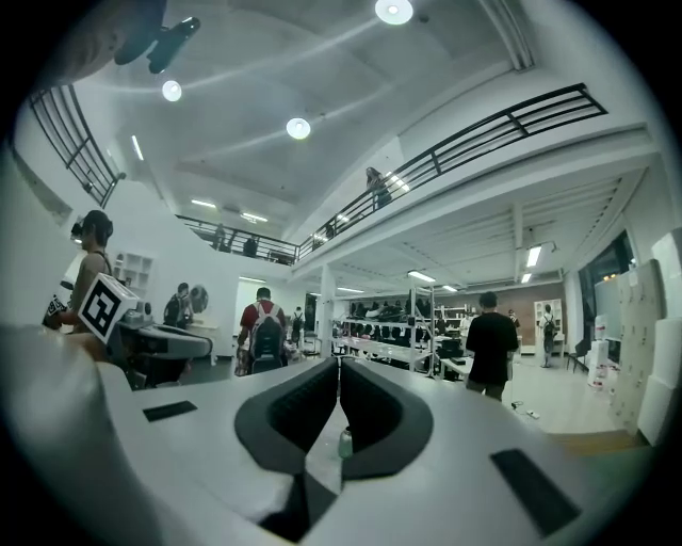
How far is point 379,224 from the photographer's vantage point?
238.5 cm

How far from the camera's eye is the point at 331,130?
9.837 ft

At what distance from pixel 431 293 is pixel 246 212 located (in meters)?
7.900

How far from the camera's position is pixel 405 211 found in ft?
6.591

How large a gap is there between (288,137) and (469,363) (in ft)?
20.250

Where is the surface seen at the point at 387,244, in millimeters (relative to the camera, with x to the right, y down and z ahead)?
(730, -544, 2465)

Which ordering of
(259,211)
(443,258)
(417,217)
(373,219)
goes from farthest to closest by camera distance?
(259,211) → (443,258) → (373,219) → (417,217)

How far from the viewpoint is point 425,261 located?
3433 millimetres

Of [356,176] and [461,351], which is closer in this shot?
[461,351]

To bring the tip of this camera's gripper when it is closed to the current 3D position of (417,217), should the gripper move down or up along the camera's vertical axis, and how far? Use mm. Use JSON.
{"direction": "up", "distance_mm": 837}

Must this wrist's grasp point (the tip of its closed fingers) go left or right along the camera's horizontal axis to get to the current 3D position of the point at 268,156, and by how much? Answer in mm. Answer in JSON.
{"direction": "left", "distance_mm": 2131}

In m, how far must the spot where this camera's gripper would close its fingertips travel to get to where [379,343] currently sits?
2.968

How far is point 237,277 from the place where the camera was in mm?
3475

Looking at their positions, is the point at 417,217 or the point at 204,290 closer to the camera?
the point at 417,217

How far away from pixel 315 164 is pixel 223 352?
17.681 feet

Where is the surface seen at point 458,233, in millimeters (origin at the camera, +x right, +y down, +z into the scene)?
(1980, -778, 2312)

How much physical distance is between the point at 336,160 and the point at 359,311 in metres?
4.051

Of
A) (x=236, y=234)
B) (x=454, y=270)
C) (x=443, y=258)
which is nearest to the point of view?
(x=443, y=258)

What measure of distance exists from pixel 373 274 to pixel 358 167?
3120 mm

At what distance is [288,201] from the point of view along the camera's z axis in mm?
5917

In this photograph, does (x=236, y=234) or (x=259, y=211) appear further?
(x=259, y=211)

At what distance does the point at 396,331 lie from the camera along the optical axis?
103.67 inches

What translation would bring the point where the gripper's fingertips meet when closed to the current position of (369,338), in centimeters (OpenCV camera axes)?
(58.5, 117.4, 308.4)

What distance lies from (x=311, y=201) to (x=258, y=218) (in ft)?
10.388

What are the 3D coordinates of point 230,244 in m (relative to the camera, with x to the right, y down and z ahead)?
(-3.741, -1.167, 4.781)

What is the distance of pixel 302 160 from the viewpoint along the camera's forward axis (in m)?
3.990

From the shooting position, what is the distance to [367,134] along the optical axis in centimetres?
297.9
